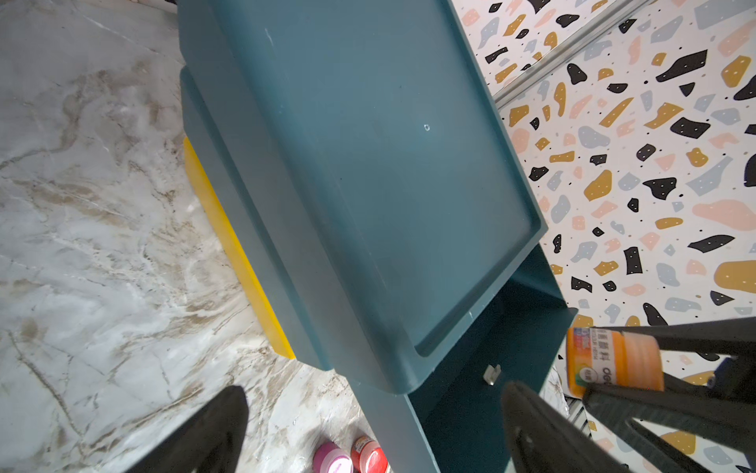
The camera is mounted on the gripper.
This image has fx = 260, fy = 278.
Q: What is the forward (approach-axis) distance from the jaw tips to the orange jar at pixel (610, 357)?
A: 2.5 cm
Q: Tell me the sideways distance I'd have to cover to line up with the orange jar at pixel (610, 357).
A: 11.0 cm to the right
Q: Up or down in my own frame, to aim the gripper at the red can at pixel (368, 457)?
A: down
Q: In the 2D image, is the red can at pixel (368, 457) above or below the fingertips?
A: below
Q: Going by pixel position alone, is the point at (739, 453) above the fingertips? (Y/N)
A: N
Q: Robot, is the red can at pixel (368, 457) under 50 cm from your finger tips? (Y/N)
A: Y
